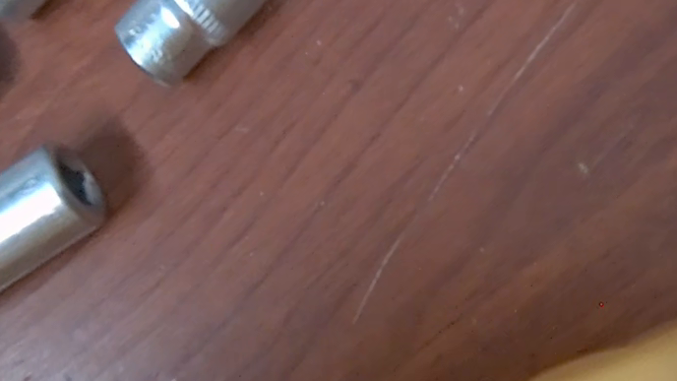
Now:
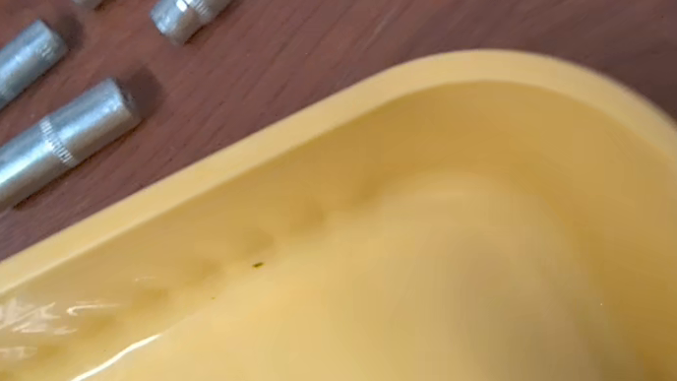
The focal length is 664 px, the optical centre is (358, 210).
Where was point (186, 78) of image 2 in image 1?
[186, 140]
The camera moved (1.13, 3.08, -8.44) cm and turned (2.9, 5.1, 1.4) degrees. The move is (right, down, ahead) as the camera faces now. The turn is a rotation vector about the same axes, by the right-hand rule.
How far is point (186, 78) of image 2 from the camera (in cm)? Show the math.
In image 1: (186, 140)
Lens distortion: small, but non-square pixels can throw off triangulation
Depth by eye ≈ 19.0 cm
